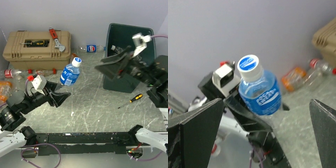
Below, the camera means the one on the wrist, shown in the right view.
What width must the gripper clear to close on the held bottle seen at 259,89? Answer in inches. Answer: 2.4
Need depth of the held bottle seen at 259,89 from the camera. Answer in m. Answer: 0.224
